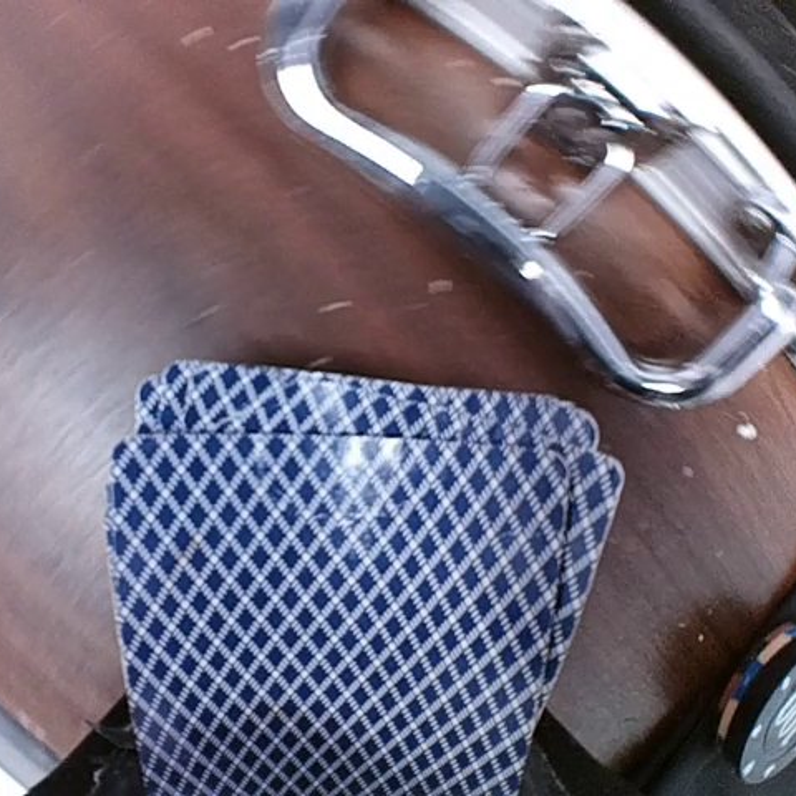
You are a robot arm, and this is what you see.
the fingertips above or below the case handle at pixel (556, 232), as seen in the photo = below
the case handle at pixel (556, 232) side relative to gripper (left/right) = right
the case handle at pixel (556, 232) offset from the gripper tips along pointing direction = 3.7 centimetres
